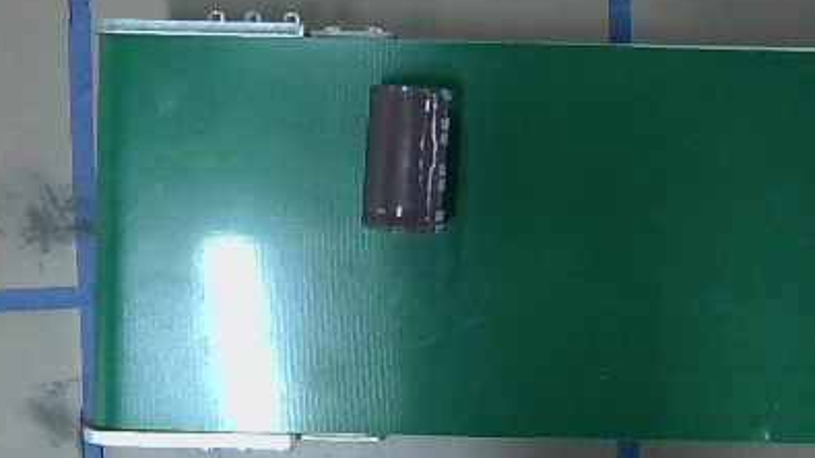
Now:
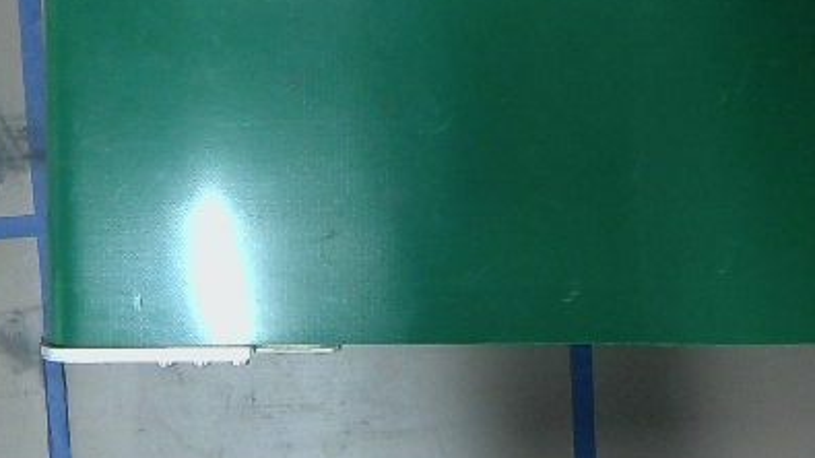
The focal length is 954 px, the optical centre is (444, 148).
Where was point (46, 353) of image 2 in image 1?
[87, 435]
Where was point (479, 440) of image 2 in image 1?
out of view
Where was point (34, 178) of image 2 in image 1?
[79, 250]
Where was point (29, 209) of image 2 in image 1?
[73, 281]
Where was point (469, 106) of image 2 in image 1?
[520, 194]
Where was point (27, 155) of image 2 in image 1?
[73, 227]
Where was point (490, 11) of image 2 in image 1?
[543, 99]
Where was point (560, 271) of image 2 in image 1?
[610, 364]
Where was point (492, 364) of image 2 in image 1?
[534, 450]
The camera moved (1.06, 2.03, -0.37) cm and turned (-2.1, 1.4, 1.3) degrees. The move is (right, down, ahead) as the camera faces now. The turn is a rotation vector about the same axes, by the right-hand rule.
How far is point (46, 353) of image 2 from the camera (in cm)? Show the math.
Match in image 1: (87, 435)
Lens distortion: small
Without the rotation = (87, 435) rotated by (2.1, -1.4, -1.3) degrees = (70, 408)
Parallax in y = 408 − 353 = 55 px
Pixels from centre = 408 − 148 = 260 px
Depth = (focal length × move down − pixels from centre × move ahead) / parallax = (954 × 2.03 − 260 × (-0.37)) / 55 = (1936.62 − (-96.2)) / 55 = 2032.82 / 55 = 37.0 cm
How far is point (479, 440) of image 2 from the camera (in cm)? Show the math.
Match in image 1: out of view, so can't triangulate
Depth by eye ≈ 44.3 cm
